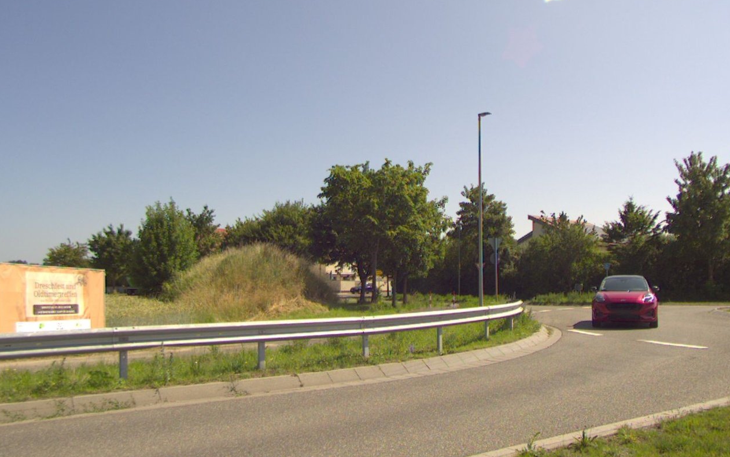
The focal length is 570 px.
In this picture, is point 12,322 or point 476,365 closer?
point 476,365

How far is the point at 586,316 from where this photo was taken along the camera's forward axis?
61.8ft

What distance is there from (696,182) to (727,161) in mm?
2399

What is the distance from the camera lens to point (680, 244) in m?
45.1

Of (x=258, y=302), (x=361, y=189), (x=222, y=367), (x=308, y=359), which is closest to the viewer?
(x=222, y=367)

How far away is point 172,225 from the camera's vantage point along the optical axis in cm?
4247

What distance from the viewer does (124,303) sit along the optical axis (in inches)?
784

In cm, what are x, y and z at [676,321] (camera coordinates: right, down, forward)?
(889, 258, 1652)

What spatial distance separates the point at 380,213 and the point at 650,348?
19549 millimetres

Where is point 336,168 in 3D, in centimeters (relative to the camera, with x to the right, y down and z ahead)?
(-153, -302, 3012)

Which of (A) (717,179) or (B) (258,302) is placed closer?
(B) (258,302)

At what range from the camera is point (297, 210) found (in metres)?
52.6

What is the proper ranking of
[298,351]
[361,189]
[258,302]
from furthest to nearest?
[361,189] → [258,302] → [298,351]

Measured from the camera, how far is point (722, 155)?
43.8m

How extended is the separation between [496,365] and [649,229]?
139ft

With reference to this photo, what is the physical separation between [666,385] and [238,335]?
5.88 meters

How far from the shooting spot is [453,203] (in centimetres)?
5902

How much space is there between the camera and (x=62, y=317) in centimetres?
1381

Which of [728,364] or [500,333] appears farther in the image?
[500,333]

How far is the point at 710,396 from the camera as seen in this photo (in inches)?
274

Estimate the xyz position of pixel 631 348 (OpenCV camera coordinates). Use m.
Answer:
(5.31, 2.31, 11.46)

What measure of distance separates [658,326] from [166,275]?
3511 centimetres

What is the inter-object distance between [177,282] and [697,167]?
3939 centimetres
